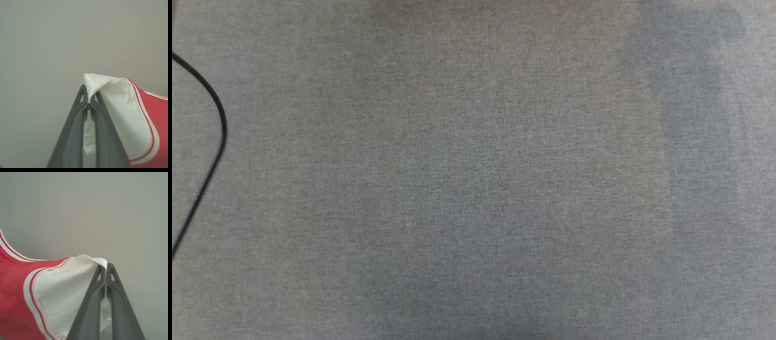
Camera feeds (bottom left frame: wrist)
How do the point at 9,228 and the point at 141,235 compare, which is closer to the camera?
The point at 141,235.
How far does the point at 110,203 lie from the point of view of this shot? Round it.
28 centimeters.
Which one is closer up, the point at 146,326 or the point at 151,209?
The point at 151,209.
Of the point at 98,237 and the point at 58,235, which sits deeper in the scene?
The point at 58,235.
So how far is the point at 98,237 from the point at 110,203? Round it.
9 centimeters.
